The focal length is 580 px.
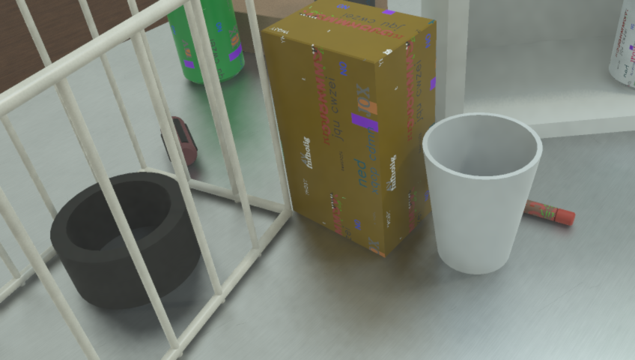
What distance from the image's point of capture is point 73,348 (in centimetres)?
39.0

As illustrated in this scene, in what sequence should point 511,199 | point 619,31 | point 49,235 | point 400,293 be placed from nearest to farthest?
1. point 511,199
2. point 400,293
3. point 49,235
4. point 619,31

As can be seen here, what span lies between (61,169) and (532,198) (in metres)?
0.43

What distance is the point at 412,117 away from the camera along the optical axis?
0.38m

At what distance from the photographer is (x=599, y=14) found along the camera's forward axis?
1.990 ft

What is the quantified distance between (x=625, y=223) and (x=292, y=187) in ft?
0.82

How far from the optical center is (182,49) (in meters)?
0.64

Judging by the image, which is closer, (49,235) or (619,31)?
(49,235)

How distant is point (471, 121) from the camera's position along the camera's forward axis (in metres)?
0.39

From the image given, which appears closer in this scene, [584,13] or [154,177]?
[154,177]

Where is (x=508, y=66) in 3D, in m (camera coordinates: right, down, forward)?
(0.195, -0.116, 0.592)

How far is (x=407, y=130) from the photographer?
1.255 feet

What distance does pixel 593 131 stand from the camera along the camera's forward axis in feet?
1.68

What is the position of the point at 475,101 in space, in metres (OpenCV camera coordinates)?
(0.149, -0.074, 0.547)

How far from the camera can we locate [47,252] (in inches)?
17.98

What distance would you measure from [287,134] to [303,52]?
0.253 ft

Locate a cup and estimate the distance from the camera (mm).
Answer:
(474,202), 352 mm

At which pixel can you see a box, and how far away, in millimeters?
[355,116], 362 millimeters

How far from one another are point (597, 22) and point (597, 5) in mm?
19
